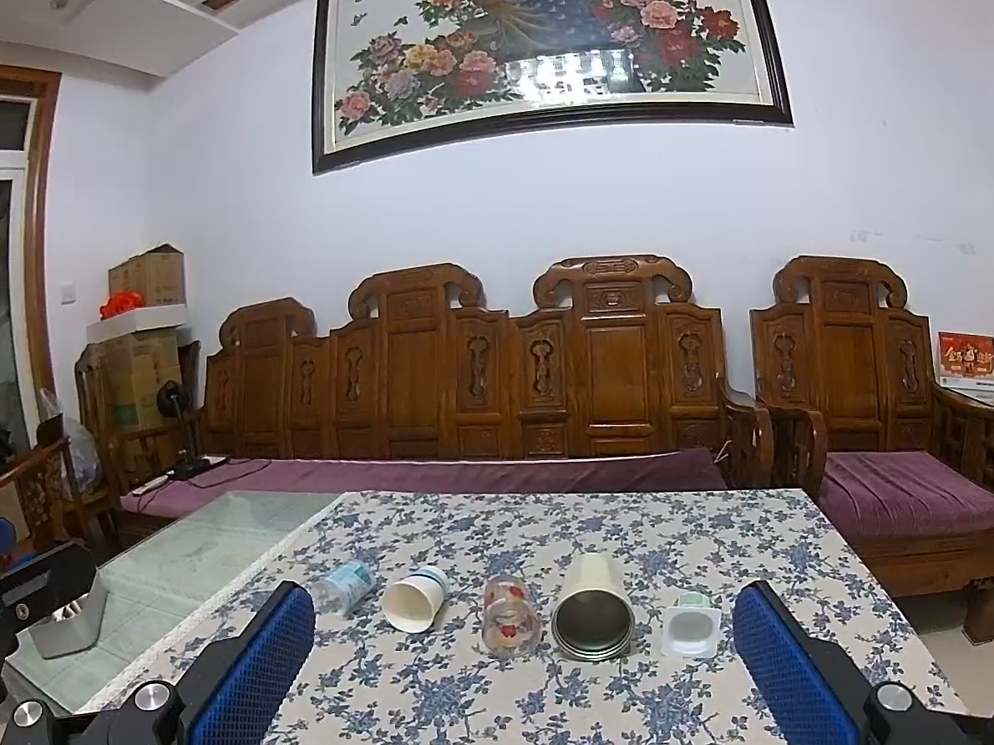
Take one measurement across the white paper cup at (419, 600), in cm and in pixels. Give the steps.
Physical size ≈ 7.0 cm
Edge pixels: (389, 585), (440, 610)
Apparent size = √((440 − 389)² + (610 − 585)²) = 57 px
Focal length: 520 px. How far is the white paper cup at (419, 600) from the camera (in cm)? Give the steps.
Distance = focal length × physical size / apparent size = 520 × 7.0 / 57 = 63.9 cm
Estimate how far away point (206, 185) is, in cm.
186.1
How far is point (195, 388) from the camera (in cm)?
206.5
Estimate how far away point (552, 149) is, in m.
1.572
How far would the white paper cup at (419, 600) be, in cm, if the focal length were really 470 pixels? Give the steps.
Distance = focal length × physical size / apparent size = 470 × 7.0 / 57 = 57.7 cm
